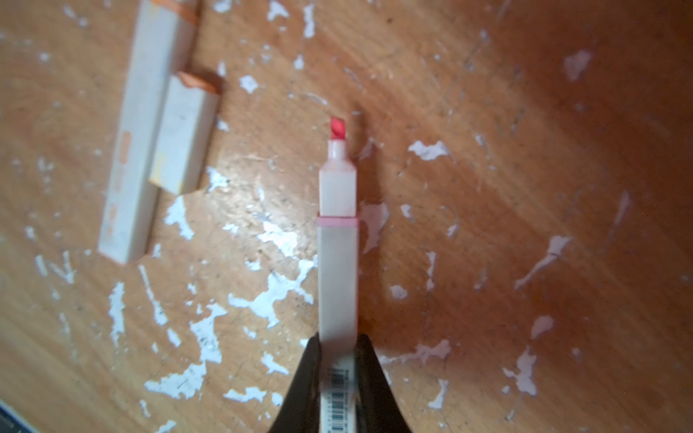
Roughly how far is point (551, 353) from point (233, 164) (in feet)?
0.443

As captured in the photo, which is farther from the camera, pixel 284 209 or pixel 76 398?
pixel 76 398

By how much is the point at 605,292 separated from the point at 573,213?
29 mm

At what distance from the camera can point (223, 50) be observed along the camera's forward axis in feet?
0.272

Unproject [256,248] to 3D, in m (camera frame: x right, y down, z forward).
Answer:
(-0.034, 0.015, 0.099)

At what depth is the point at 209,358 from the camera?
116mm

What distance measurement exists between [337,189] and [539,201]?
66 millimetres

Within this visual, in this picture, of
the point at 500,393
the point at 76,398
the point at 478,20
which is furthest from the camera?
the point at 76,398

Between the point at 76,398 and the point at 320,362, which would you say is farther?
the point at 76,398

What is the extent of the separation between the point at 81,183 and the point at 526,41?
0.173 metres

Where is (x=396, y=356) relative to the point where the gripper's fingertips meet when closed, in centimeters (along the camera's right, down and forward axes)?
(2.5, 0.6, 0.5)

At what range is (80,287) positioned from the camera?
11.9 cm

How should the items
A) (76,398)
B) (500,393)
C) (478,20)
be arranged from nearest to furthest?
(478,20) → (500,393) → (76,398)

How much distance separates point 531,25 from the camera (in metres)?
0.068

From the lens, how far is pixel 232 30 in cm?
8.1

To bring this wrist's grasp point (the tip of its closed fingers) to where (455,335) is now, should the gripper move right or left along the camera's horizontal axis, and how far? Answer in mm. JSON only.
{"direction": "right", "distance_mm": 46}

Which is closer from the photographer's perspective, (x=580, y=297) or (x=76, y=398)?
(x=580, y=297)

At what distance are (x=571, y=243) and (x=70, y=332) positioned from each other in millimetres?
229

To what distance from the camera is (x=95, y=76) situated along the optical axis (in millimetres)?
93

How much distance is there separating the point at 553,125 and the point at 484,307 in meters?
0.061

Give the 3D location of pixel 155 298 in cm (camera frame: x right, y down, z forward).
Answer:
(-8.6, 3.9, 11.3)

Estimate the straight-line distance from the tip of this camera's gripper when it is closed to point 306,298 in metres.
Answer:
0.021

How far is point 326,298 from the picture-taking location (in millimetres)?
82

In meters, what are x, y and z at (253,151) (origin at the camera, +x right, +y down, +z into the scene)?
(-0.031, -0.020, 0.089)

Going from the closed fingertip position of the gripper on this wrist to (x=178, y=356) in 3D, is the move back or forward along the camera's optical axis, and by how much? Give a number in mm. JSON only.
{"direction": "forward", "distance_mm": 25}

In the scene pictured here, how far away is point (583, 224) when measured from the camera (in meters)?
0.078

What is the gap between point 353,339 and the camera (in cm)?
8.5
